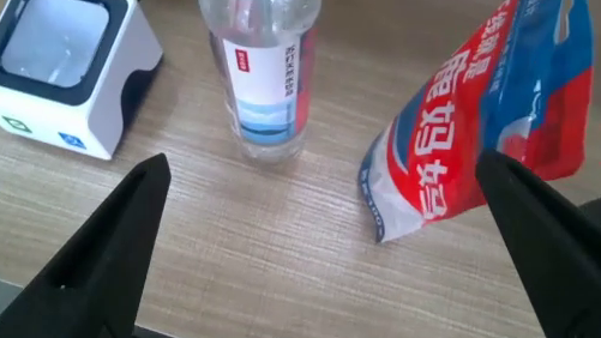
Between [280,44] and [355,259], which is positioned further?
[355,259]

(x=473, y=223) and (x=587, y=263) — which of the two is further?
(x=473, y=223)

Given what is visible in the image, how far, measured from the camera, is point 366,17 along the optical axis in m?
0.386

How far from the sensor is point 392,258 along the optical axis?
0.302 metres

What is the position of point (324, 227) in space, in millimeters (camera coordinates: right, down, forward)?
(18, 46, 308)

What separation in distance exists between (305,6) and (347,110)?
0.556 feet

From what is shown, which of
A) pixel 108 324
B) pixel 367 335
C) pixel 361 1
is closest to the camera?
pixel 108 324

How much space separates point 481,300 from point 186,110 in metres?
0.283

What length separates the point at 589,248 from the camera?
0.085m

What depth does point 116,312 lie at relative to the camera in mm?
82

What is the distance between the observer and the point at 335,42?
1.224 feet

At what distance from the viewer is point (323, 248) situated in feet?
0.989

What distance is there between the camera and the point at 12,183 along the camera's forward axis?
1.005 ft

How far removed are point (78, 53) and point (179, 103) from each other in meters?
0.085

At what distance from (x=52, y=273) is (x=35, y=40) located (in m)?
0.282

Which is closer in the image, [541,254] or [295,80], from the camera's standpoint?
[541,254]

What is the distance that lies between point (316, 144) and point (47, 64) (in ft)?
0.695

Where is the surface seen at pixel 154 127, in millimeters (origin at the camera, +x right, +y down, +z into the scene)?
(-125, -35, 331)

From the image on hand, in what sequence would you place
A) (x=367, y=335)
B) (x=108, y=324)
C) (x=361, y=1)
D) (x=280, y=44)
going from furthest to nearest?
(x=361, y=1) → (x=367, y=335) → (x=280, y=44) → (x=108, y=324)

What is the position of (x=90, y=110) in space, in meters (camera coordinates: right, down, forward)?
(-0.150, -0.042, 0.275)

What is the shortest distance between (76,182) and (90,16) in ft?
0.426

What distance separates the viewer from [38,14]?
0.291 m

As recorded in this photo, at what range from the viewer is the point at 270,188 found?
1.040 ft
